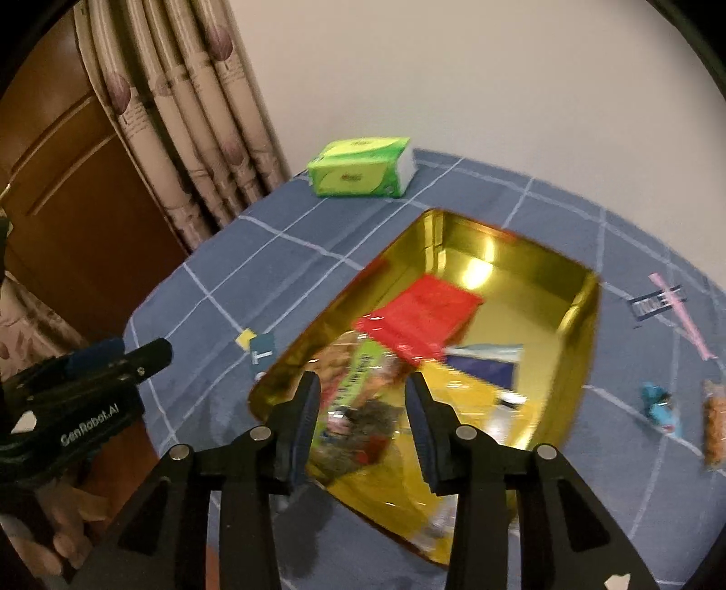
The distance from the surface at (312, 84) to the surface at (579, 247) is 62.8 centimeters.
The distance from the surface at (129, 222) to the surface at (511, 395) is 91.3 centimeters.
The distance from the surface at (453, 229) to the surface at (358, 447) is 20.9 centimeters.
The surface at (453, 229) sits 25.3 centimeters from the camera.
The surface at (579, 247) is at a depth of 24.6 centimeters.
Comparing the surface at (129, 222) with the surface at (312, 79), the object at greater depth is the surface at (129, 222).
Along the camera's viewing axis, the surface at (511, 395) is 13.1 centimeters out.
